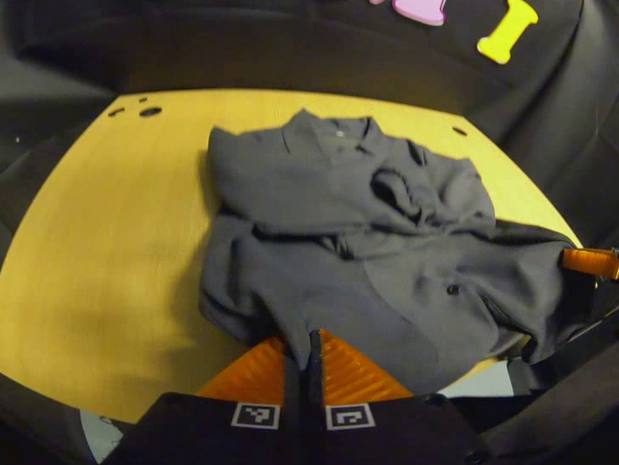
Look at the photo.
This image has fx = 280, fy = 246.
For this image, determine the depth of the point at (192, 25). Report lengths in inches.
13
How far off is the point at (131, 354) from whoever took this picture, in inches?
8
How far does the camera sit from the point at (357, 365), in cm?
10
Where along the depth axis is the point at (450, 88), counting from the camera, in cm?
59
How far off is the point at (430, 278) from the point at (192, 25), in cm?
61
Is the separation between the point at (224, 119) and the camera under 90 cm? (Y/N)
Y.
